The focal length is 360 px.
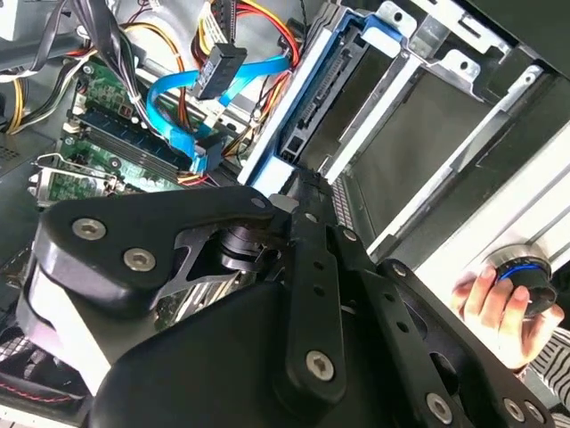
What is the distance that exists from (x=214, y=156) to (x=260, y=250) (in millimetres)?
56

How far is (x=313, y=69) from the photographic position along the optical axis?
16.6cm

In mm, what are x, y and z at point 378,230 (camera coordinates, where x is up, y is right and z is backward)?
(-12, 65, -244)

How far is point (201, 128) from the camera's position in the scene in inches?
10.56

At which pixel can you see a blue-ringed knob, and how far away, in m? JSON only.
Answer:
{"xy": [528, 278], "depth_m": 0.367}

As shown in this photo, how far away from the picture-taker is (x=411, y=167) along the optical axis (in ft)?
0.784

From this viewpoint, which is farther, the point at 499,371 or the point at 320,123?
the point at 320,123

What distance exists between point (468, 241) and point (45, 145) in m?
0.442

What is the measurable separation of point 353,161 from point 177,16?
19.6cm

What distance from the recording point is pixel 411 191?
0.226 m

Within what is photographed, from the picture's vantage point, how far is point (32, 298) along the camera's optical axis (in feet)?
0.230

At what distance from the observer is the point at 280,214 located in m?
0.120

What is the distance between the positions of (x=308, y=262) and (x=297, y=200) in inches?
1.85

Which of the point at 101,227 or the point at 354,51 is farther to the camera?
the point at 354,51

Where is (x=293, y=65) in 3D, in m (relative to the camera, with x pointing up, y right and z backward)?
(0.090, 0.006, -0.217)

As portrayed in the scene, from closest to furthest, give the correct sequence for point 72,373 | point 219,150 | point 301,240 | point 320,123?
1. point 301,240
2. point 219,150
3. point 320,123
4. point 72,373

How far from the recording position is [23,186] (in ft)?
1.020

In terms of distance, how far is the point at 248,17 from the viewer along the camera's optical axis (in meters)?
0.283
